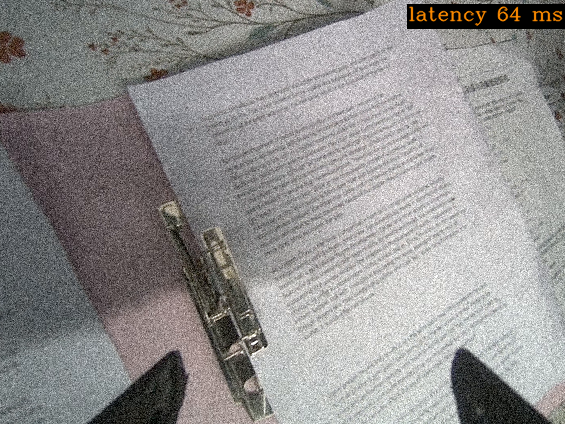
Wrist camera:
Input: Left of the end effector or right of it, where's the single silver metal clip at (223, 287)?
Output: left
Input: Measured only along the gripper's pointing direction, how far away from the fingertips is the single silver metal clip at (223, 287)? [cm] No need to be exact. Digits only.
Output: 6
